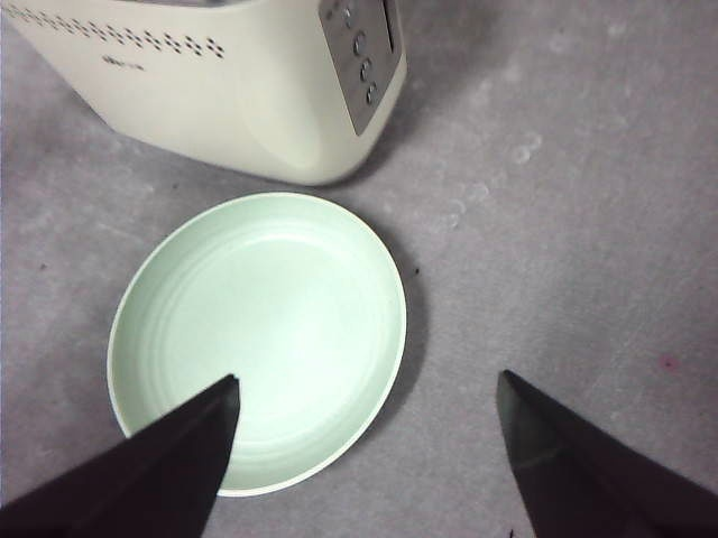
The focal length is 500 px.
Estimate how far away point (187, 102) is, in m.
0.320
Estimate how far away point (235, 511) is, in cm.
30.7
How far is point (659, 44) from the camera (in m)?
0.391
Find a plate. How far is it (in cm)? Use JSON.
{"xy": [259, 325], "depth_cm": 35.0}
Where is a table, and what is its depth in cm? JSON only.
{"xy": [561, 168], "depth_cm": 36.2}
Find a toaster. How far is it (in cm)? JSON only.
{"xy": [226, 91], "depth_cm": 29.2}
